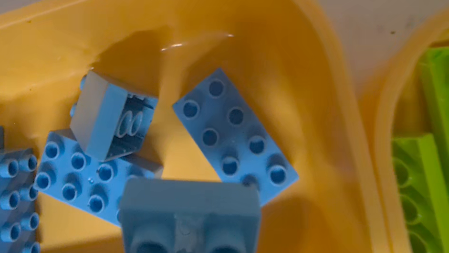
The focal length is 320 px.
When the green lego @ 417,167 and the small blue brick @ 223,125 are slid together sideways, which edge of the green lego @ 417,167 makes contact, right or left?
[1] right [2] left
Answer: [2]
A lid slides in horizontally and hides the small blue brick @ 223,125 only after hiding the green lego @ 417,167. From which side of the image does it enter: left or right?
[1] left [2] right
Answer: [2]
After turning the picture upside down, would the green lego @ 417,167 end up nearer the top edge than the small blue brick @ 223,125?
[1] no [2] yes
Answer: [2]
